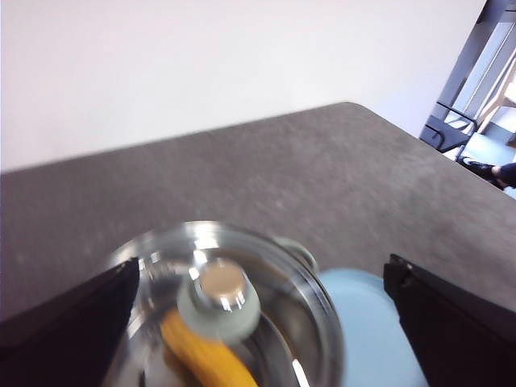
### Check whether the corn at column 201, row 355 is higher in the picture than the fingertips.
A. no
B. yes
A. no

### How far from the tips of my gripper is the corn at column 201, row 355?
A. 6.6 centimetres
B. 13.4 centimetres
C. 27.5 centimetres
C. 27.5 centimetres

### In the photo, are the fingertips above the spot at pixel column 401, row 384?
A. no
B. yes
B. yes

